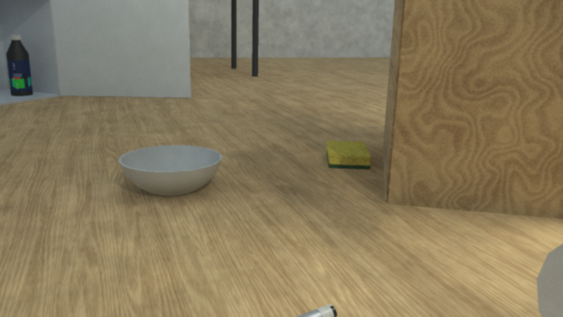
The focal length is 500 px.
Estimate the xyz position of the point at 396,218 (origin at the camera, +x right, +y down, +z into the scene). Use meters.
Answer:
(0.152, 0.079, 0.659)

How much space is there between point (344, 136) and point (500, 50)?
20.33 inches

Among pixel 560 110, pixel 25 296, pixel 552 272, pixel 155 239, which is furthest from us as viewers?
pixel 560 110

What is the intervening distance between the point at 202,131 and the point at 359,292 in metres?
0.734

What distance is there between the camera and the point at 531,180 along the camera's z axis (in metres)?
0.667

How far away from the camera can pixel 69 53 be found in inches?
61.03

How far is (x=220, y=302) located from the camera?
1.486 feet

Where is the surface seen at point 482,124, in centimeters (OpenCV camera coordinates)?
(26.6, -4.5, 66.0)

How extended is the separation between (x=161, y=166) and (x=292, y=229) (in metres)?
0.283

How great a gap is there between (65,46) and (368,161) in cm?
111.9

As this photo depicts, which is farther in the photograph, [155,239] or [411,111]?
[411,111]

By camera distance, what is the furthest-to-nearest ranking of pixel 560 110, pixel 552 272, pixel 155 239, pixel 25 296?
pixel 560 110
pixel 155 239
pixel 25 296
pixel 552 272

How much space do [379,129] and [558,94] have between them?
589 millimetres

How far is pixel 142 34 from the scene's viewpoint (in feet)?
5.071

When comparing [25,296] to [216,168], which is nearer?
[25,296]

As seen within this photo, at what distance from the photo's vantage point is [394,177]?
2.297 ft

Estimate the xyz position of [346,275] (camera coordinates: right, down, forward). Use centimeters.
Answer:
(6.6, 11.9, 50.7)

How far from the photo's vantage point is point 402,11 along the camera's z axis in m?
0.647

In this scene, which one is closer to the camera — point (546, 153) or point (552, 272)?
point (552, 272)

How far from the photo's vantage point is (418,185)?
696 millimetres

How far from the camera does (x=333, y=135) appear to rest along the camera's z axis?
3.715 ft

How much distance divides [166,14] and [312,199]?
103.2 centimetres

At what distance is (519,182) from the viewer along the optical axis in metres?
0.670
